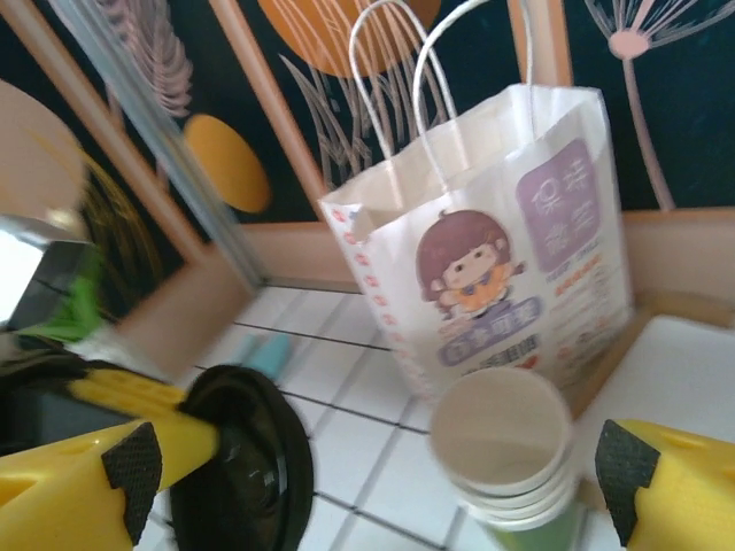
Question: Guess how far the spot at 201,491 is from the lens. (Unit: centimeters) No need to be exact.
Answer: ~20 cm

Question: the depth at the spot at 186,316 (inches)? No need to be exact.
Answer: ~32 in

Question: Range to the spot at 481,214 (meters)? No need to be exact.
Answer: ~0.31 m

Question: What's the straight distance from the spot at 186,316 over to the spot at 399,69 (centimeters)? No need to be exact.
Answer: ~57 cm

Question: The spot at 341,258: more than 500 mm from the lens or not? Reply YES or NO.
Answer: YES

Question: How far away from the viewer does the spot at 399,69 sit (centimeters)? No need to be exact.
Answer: ~49 cm

